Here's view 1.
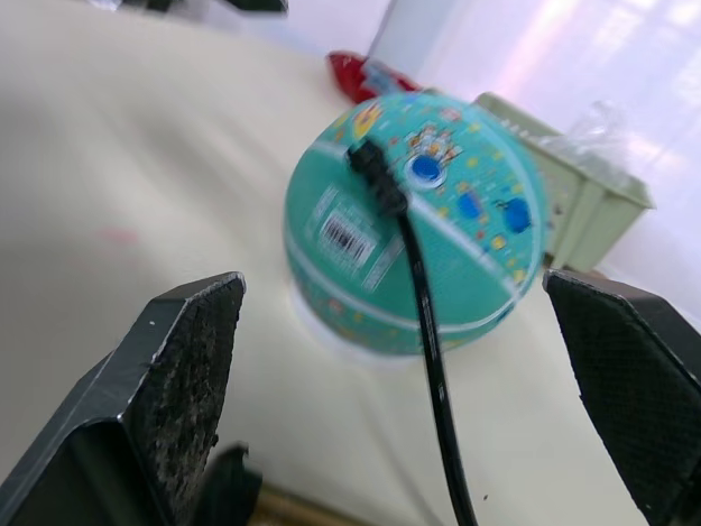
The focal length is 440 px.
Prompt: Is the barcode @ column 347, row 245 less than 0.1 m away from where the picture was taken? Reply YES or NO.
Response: NO.

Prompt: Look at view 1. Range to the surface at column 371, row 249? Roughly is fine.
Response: It's roughly 0.24 m from the lens.

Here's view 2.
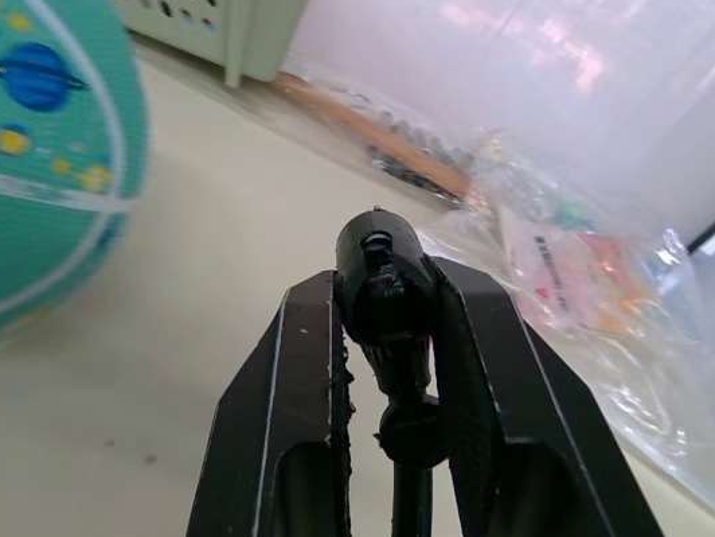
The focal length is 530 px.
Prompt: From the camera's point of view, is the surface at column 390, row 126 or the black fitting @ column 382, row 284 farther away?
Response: The surface at column 390, row 126 is deeper.

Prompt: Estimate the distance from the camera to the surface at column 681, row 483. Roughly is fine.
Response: About 0.38 m.

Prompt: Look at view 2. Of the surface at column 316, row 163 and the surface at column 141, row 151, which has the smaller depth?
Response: That would be the surface at column 141, row 151.

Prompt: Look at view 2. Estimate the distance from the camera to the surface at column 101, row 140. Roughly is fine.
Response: Roughly 0.17 m.

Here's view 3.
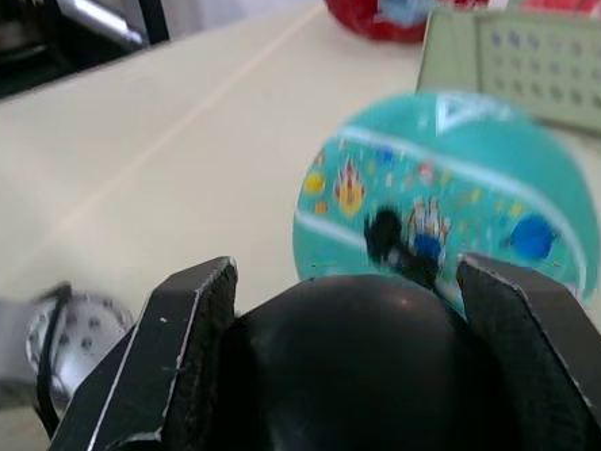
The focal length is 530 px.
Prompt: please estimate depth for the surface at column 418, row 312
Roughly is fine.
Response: Maybe 0.08 m.

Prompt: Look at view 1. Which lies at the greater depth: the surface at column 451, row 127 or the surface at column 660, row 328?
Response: The surface at column 451, row 127 lies farther out.

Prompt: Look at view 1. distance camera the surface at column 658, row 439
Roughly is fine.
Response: 0.07 m.

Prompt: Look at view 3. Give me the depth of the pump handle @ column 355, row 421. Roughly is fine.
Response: Its depth is about 0.07 m.

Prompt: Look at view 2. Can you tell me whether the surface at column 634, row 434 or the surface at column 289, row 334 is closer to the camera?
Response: It's the surface at column 289, row 334.

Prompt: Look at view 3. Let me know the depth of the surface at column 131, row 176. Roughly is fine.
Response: Estimated at 0.54 m.

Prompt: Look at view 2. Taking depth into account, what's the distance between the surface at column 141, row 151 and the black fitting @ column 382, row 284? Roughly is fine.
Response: It's about 0.14 m.

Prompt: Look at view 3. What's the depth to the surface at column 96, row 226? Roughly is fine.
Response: Looks like 0.48 m.

